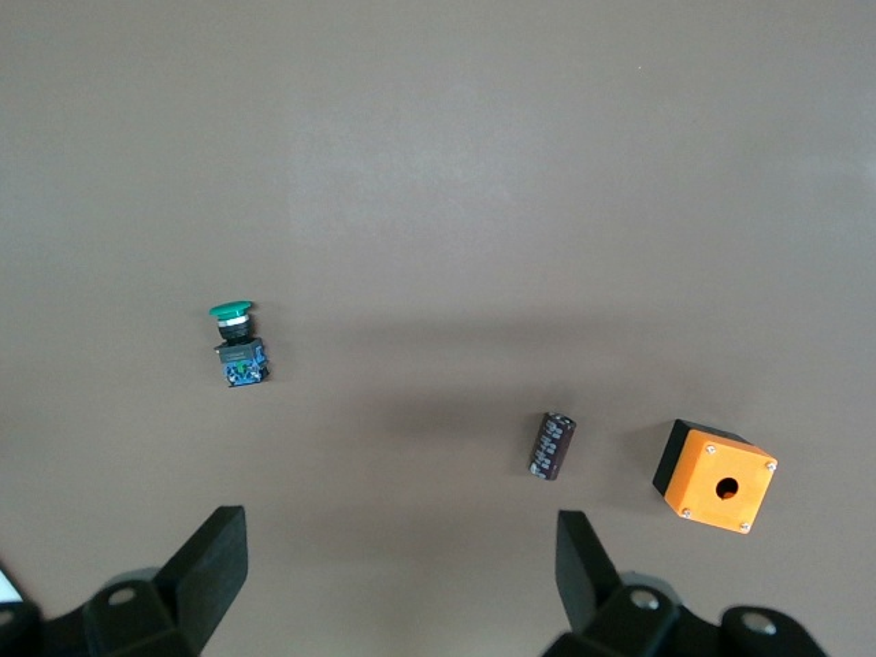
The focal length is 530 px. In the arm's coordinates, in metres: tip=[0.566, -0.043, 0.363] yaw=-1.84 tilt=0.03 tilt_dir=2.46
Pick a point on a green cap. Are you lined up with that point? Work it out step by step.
Green cap: at (236, 308)
Going straight down, the gripper lands at: (430, 339)
Error right in the picture ~ -0.179 m
Error up in the picture ~ 0.036 m
Picture right, in the arm's axes = (cos(yaw), sin(yaw)) = (cos(-1.84), sin(-1.84)) = (-0.266, -0.964)
Picture up, in the arm's axes = (-sin(yaw), cos(yaw)) = (0.964, -0.266)
Move = error right * picture right + error up * picture up = -0.179 * (-0.266, -0.964) + 0.036 * (0.964, -0.266) = (0.082, 0.163) m
New position = tip + move = (0.566, -0.043) + (0.082, 0.163) = (0.648, 0.120) m
Length of the move = sqrt(0.082**2 + 0.163**2) = 0.182 m
Lined up (within 0.02 m)? 0.182 >= 0.02, so no
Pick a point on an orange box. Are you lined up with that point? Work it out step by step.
Orange box: at (713, 478)
Going straight down, the gripper lands at: (430, 339)
Error right in the picture ~ 0.261 m
Error up in the picture ~ -0.124 m
Picture right, in the arm's axes = (cos(yaw), sin(yaw)) = (cos(-1.84), sin(-1.84)) = (-0.266, -0.964)
Picture up, in the arm's axes = (-sin(yaw), cos(yaw)) = (0.964, -0.266)
Move = error right * picture right + error up * picture up = 0.261 * (-0.266, -0.964) + (-0.124) * (0.964, -0.266) = (-0.189, -0.219) m
New position = tip + move = (0.566, -0.043) + (-0.189, -0.219) = (0.377, -0.262) m
Length of the move = sqrt((-0.189)**2 + (-0.219)**2) = 0.289 m
Lined up (within 0.02 m)? 0.289 >= 0.02, so no
